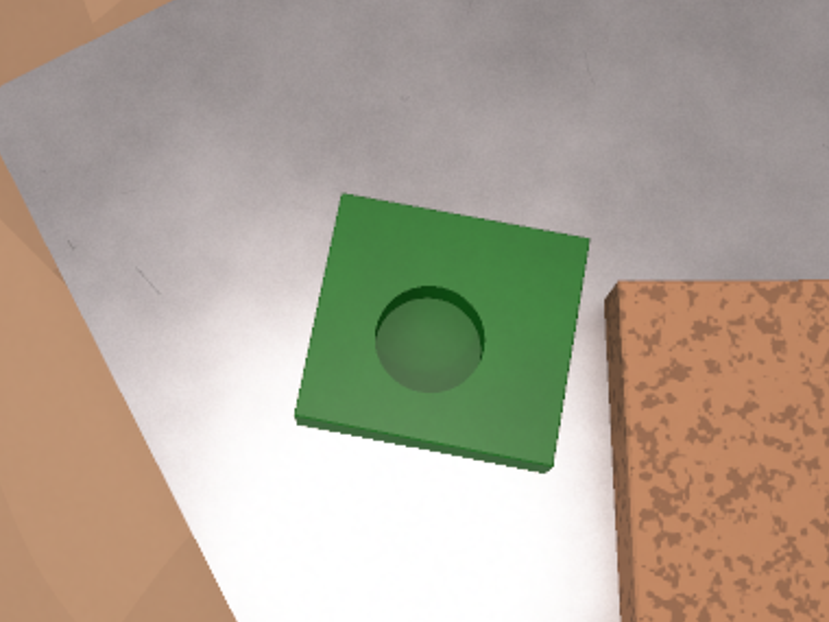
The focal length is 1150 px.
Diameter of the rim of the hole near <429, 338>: 2.9 centimetres
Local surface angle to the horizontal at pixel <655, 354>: 0°
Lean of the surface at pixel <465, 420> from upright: 90°
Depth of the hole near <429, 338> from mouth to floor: 1.2 centimetres
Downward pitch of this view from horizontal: 75°
